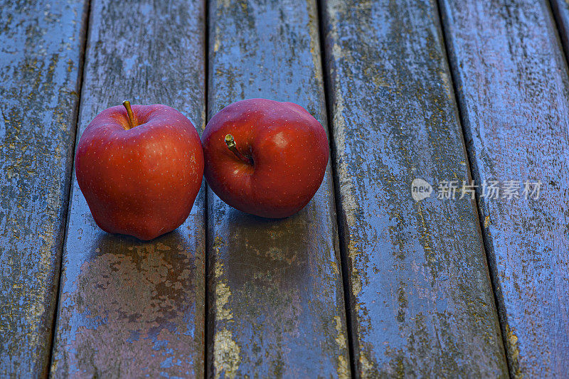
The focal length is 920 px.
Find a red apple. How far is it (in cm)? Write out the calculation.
Pixel: (139, 169)
Opposite edges: (138, 237), (141, 105)
Span in pixels = sqrt((141 - 138)^2 + (237 - 105)^2) = 132 px
Real span: about 7.5 cm
Depth = focal length * real span / span in pixels = 920 * 7.5 / 132 = 52.3 cm
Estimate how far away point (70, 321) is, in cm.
51.7
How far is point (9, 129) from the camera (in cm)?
62.1
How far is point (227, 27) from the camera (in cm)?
71.6
